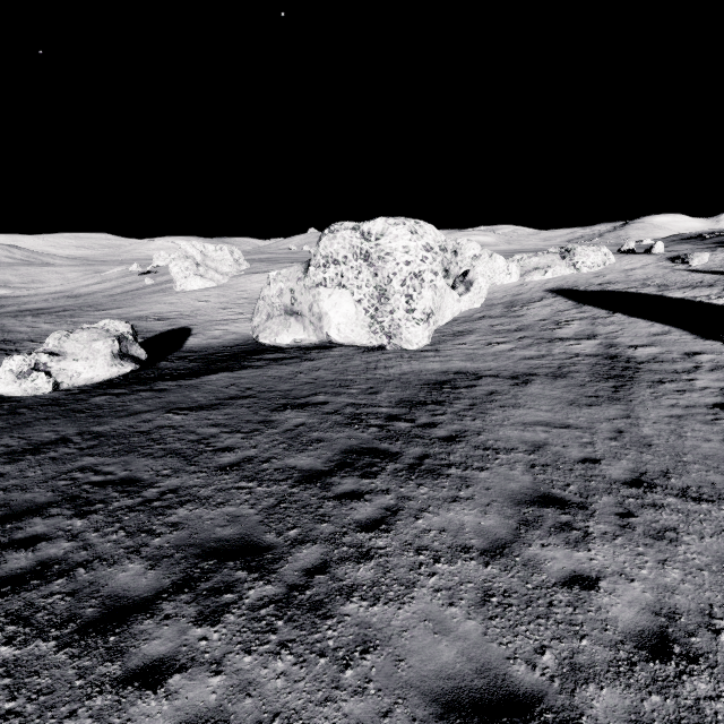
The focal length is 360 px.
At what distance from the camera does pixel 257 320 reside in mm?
25484

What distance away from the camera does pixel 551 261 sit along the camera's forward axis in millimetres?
37000

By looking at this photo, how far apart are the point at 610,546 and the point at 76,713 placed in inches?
297

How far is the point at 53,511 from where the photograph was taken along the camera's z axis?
23.7ft

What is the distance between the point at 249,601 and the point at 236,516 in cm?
205

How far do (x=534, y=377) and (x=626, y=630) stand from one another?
1133 centimetres

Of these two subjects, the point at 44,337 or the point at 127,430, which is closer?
the point at 127,430

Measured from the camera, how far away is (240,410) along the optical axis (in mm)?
12734

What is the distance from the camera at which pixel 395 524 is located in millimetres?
6648

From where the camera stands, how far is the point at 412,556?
5.91 meters

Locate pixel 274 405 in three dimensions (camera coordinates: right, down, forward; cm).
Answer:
(-317, 158, 1309)

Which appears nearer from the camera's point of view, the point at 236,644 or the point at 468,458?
the point at 236,644

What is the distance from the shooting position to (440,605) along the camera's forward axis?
5023mm

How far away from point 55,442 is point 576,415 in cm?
1554

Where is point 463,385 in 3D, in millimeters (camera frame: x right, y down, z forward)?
(4047, 927, 14469)

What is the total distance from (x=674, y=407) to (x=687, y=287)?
21.7 m

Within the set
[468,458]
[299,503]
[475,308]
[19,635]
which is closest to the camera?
[19,635]

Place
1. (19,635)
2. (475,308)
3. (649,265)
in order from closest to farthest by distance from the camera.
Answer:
(19,635)
(475,308)
(649,265)

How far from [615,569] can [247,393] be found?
12.7 metres

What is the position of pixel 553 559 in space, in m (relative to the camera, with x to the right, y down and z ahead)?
(3.07, 3.16, 5.80)

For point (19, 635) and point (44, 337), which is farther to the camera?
point (44, 337)

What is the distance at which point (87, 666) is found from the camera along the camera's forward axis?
430cm

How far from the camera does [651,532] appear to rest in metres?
6.37
